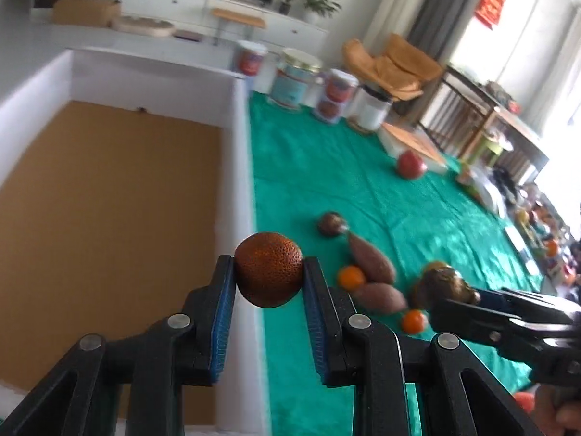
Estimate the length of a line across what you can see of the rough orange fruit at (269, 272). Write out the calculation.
Actual size: about 3.3 cm
Edges: (269, 232), (269, 308)
Size in the image = 308 - 232 = 76 px
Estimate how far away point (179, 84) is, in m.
0.445
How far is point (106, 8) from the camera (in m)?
1.925
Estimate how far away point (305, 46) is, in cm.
265.4
